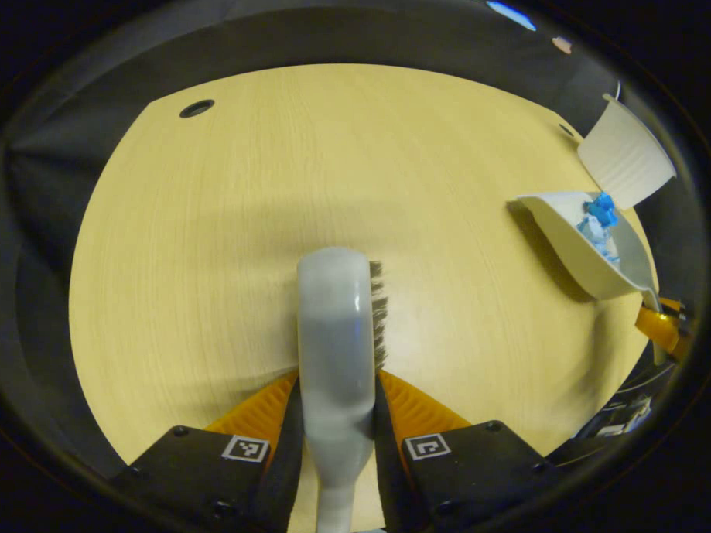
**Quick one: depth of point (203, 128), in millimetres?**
About 192 millimetres

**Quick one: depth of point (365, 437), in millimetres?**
About 96 millimetres

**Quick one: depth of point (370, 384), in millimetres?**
About 109 millimetres

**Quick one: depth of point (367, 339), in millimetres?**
About 116 millimetres

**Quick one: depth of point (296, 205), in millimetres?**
About 170 millimetres

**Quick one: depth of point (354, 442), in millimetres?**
About 94 millimetres

